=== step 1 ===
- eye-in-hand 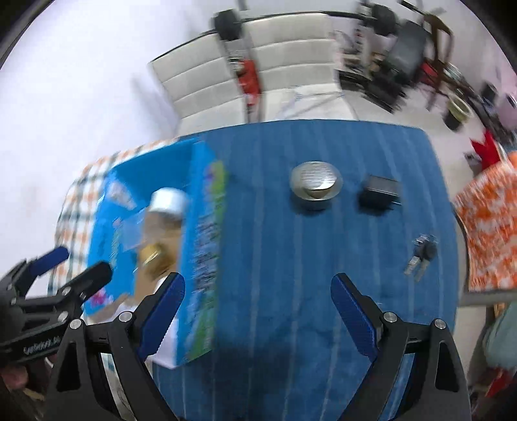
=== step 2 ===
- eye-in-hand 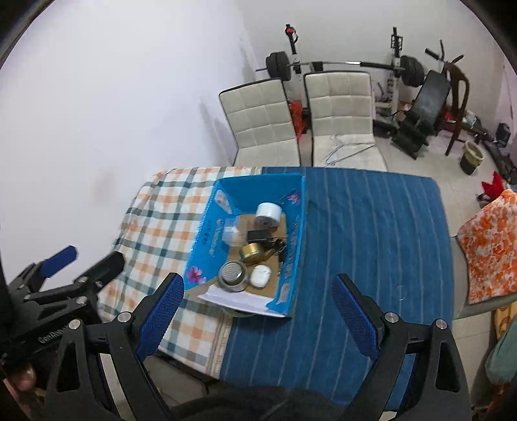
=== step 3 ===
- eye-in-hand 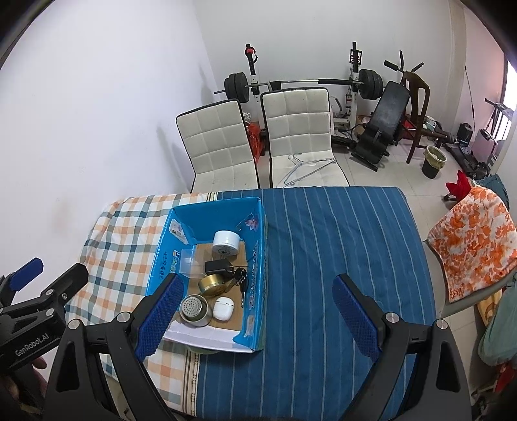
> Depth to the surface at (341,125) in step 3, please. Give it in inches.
76.5 inches
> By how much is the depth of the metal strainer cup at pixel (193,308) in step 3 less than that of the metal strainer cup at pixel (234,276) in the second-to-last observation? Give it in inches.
2.7 inches
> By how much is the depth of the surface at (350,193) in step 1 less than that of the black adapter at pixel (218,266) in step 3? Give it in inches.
5.5 inches
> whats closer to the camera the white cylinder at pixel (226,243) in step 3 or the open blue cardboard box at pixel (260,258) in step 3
the open blue cardboard box
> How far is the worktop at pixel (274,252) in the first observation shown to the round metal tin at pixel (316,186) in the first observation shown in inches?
4.9 inches
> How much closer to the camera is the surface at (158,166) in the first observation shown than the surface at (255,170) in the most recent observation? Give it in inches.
32.9 inches
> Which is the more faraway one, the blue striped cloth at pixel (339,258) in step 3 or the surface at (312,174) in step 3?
the surface at (312,174) in step 3
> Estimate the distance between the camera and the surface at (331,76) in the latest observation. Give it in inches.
63.4 inches
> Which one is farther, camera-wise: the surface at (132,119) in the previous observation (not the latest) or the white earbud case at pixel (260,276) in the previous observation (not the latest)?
the surface at (132,119) in the previous observation (not the latest)
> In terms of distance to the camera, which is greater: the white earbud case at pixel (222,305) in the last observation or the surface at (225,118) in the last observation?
the surface at (225,118) in the last observation
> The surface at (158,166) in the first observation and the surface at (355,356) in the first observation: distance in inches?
18.8 inches
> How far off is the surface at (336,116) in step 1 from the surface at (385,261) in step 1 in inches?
27.6 inches
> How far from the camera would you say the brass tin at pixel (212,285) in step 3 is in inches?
16.8 inches
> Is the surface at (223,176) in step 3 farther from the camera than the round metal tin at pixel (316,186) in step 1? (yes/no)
yes
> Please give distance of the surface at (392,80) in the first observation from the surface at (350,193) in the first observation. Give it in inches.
55.6 inches
